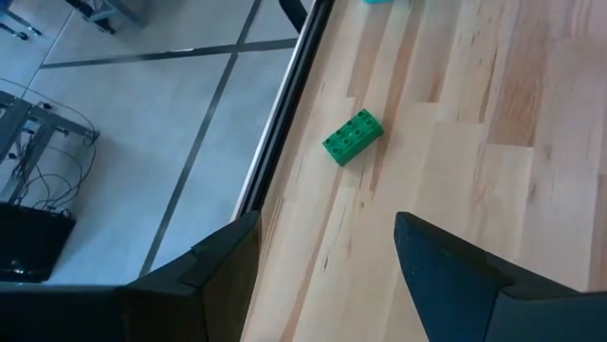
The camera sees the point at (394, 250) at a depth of three hundred six millimetres.
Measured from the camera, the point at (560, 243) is two hundred forty-seven millimetres away.
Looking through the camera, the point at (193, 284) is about fifty-nine millimetres away.
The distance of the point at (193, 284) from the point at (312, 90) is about four hundred millimetres.
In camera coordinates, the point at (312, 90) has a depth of four hundred thirty-three millimetres.
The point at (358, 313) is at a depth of three hundred one millimetres.
